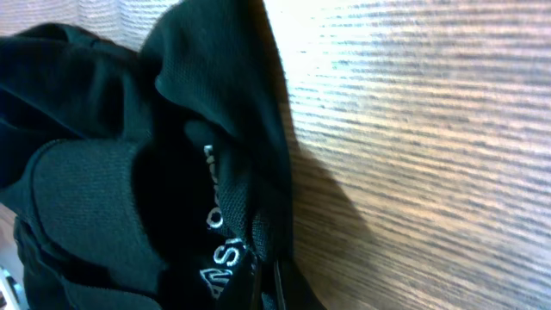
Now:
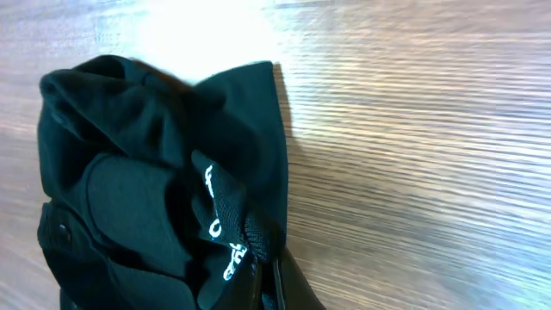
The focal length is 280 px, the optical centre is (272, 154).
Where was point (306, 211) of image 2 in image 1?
[373, 265]
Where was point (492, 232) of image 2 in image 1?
out of view
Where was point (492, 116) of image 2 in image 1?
out of view
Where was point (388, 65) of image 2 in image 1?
out of view
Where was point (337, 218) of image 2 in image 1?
[431, 289]
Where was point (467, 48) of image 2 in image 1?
out of view
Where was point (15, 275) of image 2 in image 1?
hidden
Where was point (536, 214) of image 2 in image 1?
out of view
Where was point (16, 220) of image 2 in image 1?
hidden
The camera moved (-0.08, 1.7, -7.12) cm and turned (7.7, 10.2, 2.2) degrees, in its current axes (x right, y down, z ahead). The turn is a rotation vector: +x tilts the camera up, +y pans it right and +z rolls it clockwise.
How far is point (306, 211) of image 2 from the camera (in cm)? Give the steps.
In image 1: (373, 265)
Lens distortion: small
Corrected for the turn = (373, 265) rotated by (-7.7, -10.2, -2.2) degrees = (329, 301)
Parallax in y = 301 - 211 = 90 px
Pixels from centre = 301 - 154 = 147 px
Depth = (focal length * move down - pixels from centre * move ahead) / parallax = (280 * 1.7 - 147 * (-7.12)) / 90 = (476 - (-1046.64)) / 90 = 1522.64 / 90 = 16.9 cm
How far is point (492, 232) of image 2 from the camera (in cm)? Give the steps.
In image 1: out of view, so can't triangulate
Depth: about 13.4 cm
